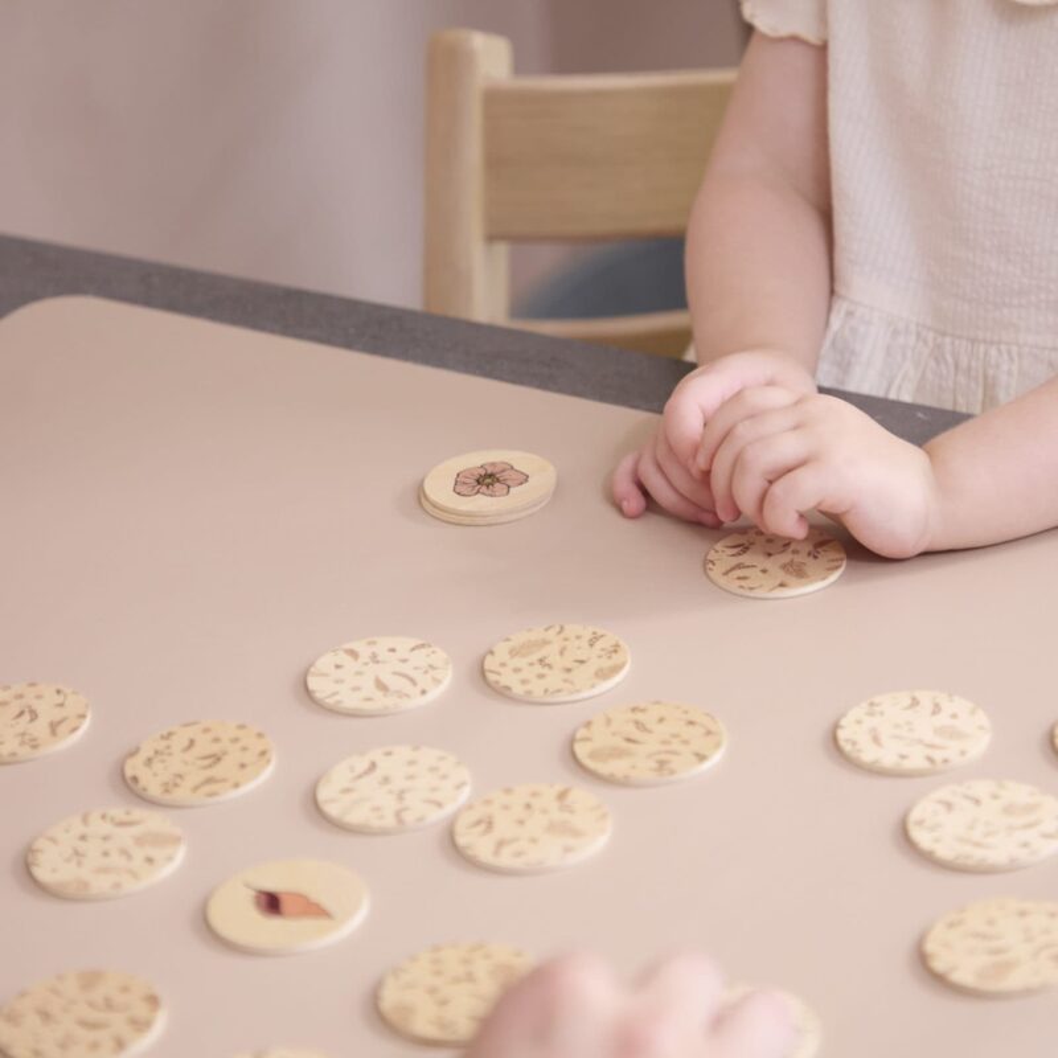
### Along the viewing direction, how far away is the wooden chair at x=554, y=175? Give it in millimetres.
~1304 mm

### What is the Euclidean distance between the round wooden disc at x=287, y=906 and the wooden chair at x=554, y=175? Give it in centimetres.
~69.2 cm

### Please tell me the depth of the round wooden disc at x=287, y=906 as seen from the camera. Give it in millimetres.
~690 mm

